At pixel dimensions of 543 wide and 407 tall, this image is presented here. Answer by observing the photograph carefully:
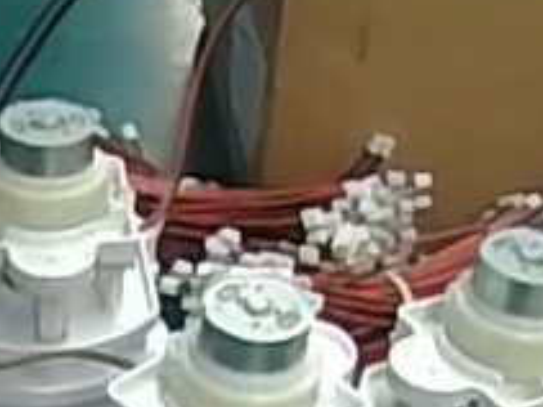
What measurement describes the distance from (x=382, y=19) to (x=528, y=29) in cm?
4.6

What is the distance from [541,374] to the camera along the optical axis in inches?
13.70

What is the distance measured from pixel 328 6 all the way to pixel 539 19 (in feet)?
0.213

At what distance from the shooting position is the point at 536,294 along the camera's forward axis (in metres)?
0.345

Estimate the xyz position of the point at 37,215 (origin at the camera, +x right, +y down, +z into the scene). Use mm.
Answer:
(-59, 3, 383)

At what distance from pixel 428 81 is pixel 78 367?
5.82 inches

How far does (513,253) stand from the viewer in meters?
0.352

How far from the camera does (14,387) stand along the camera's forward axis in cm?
38.4

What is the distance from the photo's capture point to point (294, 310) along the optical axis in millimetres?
322

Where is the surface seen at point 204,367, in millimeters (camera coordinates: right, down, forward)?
(-14, 35, 326)

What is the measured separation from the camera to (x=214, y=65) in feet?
1.683

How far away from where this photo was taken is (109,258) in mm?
387

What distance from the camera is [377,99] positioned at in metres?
0.465

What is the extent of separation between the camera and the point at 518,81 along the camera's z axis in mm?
466

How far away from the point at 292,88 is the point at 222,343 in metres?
0.154

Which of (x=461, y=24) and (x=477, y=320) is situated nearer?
(x=477, y=320)

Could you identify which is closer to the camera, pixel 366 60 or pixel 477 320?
pixel 477 320

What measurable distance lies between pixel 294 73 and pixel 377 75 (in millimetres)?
25

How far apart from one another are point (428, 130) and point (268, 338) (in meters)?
0.169

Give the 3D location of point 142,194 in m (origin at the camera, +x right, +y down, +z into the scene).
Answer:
(-0.038, -0.003, 0.452)
